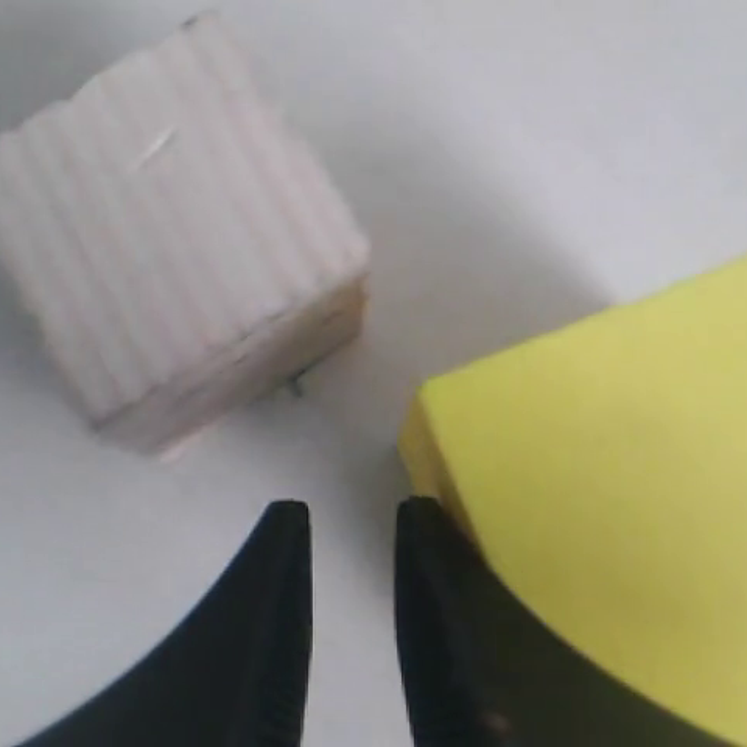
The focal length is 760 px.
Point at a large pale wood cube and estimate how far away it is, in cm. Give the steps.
Location: (182, 249)
Edge pixels: (37, 321), (312, 156)
Size in the image = √((312 - 37)² + (321 - 156)²) = 321 px
True size ≈ 5.0 cm
Distance = focal length · true size / size in the image = 760 · 5.0 / 321 = 11.8 cm
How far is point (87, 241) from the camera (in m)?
0.122
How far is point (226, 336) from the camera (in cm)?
12.0
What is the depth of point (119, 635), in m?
0.156
